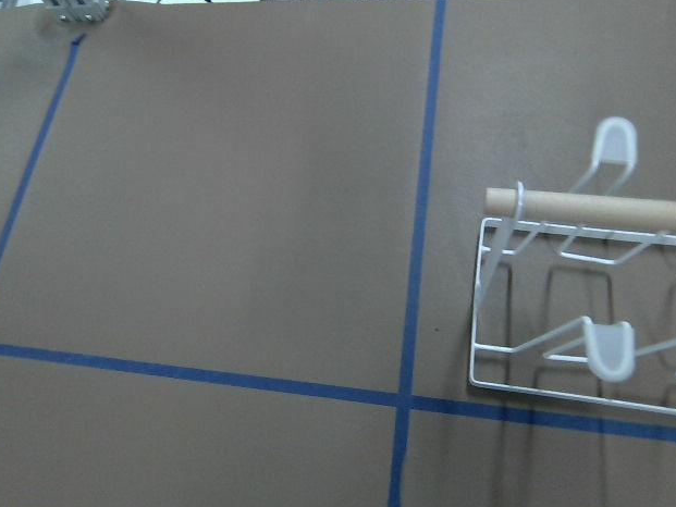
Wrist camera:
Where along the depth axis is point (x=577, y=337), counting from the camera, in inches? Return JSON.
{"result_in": 14.6}
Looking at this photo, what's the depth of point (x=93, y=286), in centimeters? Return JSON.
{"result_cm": 45.1}
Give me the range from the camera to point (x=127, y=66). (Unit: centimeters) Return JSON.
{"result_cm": 54.2}
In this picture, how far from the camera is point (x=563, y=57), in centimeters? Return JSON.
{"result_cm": 46.4}
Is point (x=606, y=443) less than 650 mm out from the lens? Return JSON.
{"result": true}
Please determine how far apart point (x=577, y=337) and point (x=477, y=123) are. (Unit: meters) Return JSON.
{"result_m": 0.203}
